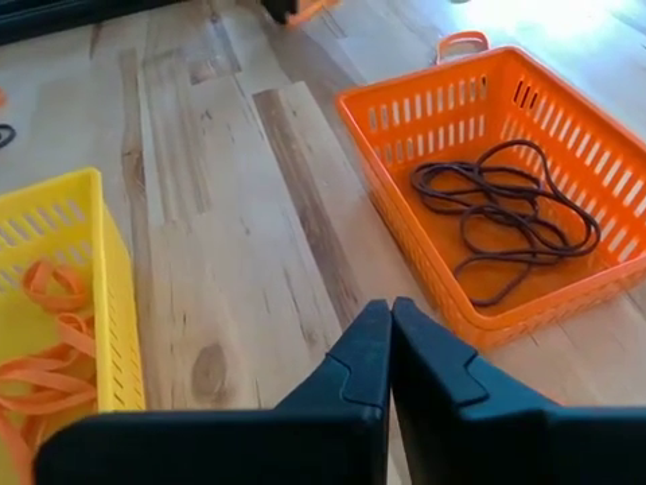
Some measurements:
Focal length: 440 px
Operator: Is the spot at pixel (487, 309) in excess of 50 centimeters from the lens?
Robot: No
